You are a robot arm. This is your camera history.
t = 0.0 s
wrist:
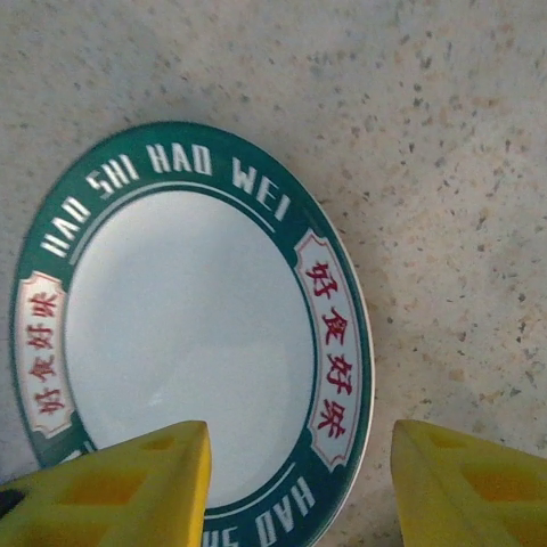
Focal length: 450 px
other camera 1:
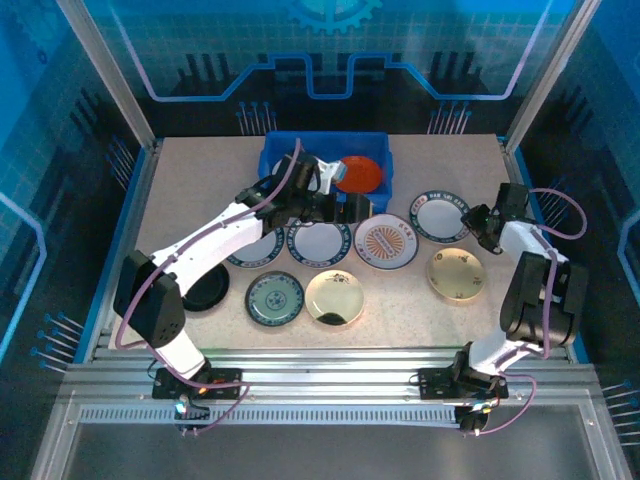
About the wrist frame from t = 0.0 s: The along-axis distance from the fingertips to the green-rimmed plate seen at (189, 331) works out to 9 cm.
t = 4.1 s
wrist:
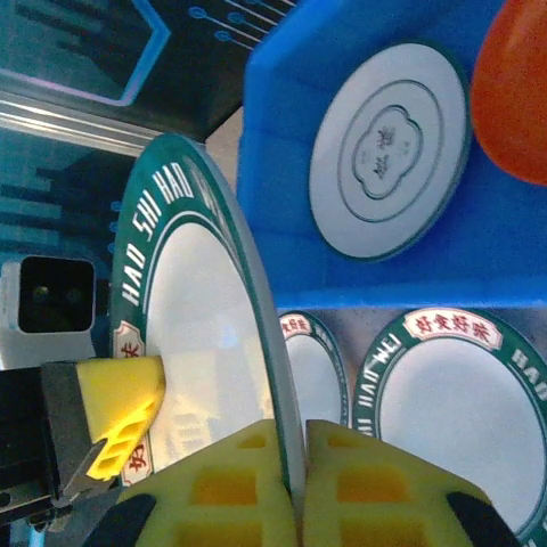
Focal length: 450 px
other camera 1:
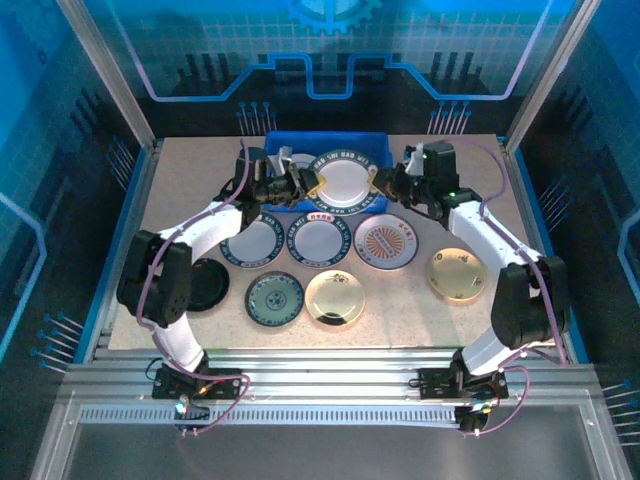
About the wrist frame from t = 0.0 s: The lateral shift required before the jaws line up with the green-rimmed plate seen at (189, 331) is 5 cm to the left.
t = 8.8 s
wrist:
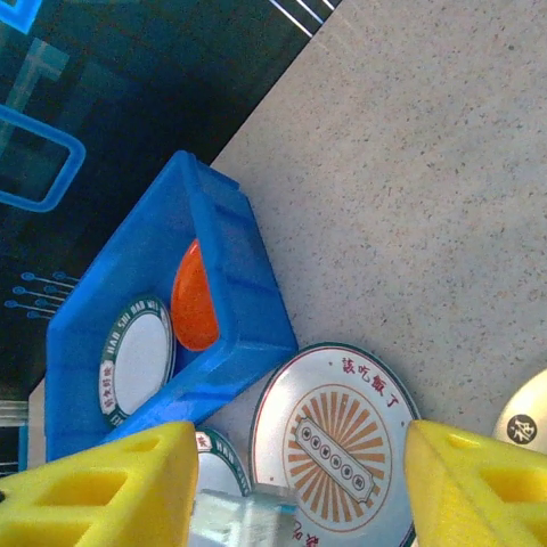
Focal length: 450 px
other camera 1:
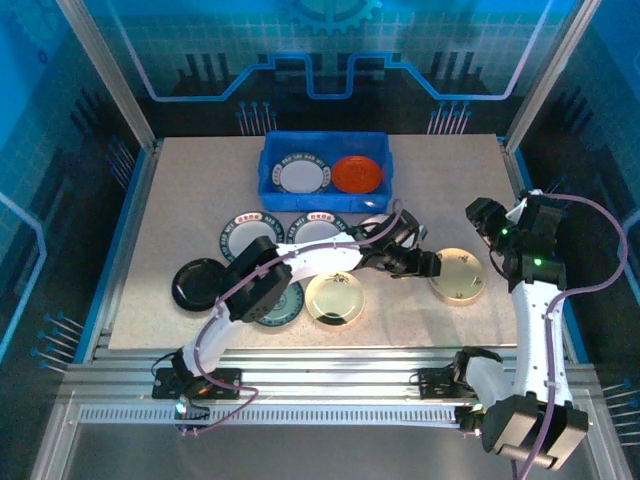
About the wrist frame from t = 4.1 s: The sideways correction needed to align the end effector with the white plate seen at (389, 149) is 7 cm to the right.
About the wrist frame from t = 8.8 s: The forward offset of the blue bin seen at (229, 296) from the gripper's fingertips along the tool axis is 26 cm.
